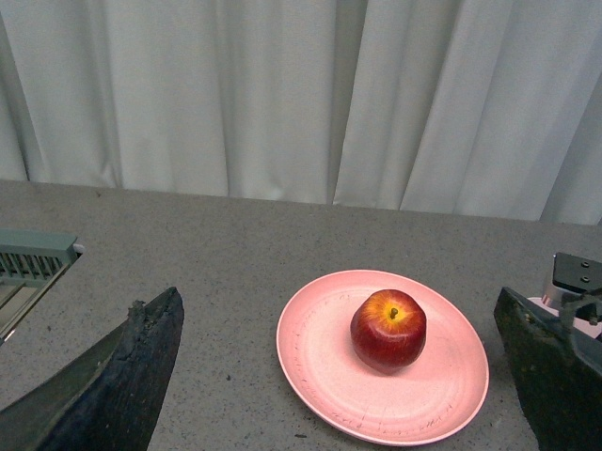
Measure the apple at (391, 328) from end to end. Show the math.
Actual span: about 8.1 cm
Edge pixels: (361, 359), (417, 304)
Span in the image = sqrt((417 - 361)^2 + (359 - 304)^2) = 78 px
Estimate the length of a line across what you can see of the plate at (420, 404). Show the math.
Actual span: about 22.3 cm
Edge pixels: (284, 308), (480, 406)
Span in the image = sqrt((480 - 284)^2 + (406 - 308)^2) = 219 px
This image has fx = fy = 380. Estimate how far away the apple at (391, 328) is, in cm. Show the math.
Depth = focal length * actual span / span in the image = 380 * 8.1 / 78 = 39.5 cm
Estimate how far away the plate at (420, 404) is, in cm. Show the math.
Depth = focal length * actual span / span in the image = 380 * 22.3 / 219 = 38.7 cm
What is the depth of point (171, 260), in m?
0.554
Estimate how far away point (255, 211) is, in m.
0.680
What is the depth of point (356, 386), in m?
0.389
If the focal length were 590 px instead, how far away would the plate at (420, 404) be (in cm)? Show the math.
Depth = focal length * actual span / span in the image = 590 * 22.3 / 219 = 60.1 cm
